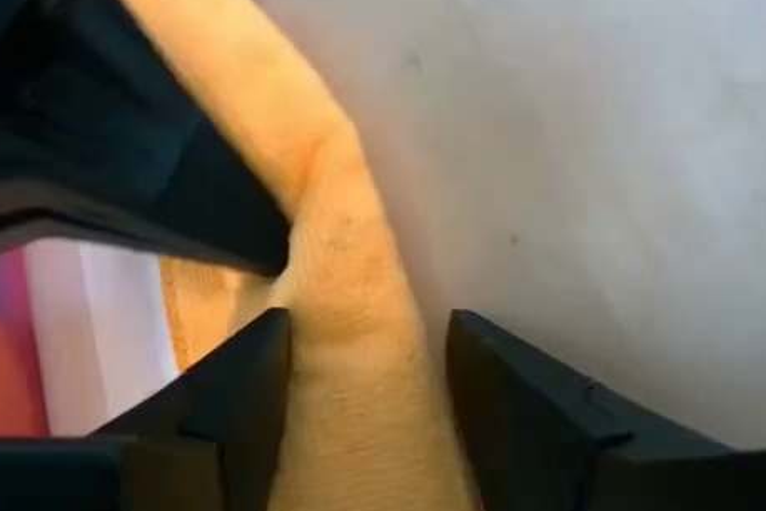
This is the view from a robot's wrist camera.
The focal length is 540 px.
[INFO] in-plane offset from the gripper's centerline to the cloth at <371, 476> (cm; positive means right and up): [0, -2]
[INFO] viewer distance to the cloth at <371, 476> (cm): 10
